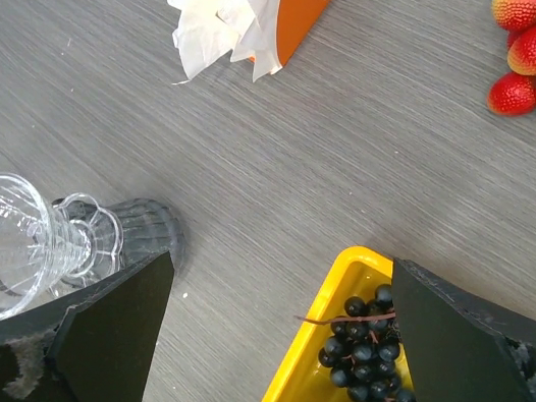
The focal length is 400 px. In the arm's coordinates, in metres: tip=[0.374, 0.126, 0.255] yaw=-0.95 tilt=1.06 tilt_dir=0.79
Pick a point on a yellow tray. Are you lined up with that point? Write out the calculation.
Yellow tray: at (302, 384)
Going straight down, the gripper lands at: (347, 274)
Offset right in the image ≈ -0.048 m
Offset up in the image ≈ -0.098 m
Image right, in the arm's axes = (cos(yaw), sin(yaw)) = (cos(-0.95), sin(-0.95)) = (0.582, -0.813)
Image up, in the arm's axes = (-sin(yaw), cos(yaw)) = (0.813, 0.582)
Move = offset right × image right + offset up × image up = -0.048 × (0.582, -0.813) + (-0.098) × (0.813, 0.582) = (-0.108, -0.018) m
Goal = tip + move = (0.374, 0.126) + (-0.108, -0.018) = (0.266, 0.108) m
Length of the move = √((-0.108)² + (-0.018)²) = 0.109 m
Lined up (within 0.02 m)? 0.109 ≥ 0.02, so no
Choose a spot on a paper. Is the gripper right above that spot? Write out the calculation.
Paper: at (229, 10)
Going straight down, the gripper lands at: (347, 274)
Offset right in the image ≈ -0.080 m
Offset up in the image ≈ 0.207 m
Image right, in the arm's axes = (cos(yaw), sin(yaw)) = (cos(-0.95), sin(-0.95)) = (0.582, -0.813)
Image up, in the arm's axes = (-sin(yaw), cos(yaw)) = (0.813, 0.582)
Move = offset right × image right + offset up × image up = -0.080 × (0.582, -0.813) + 0.207 × (0.813, 0.582) = (0.122, 0.186) m
Goal = tip + move = (0.374, 0.126) + (0.122, 0.186) = (0.496, 0.312) m
Length of the move = √(0.122² + 0.186²) = 0.222 m
Lined up (within 0.02 m)? 0.222 ≥ 0.02, so no
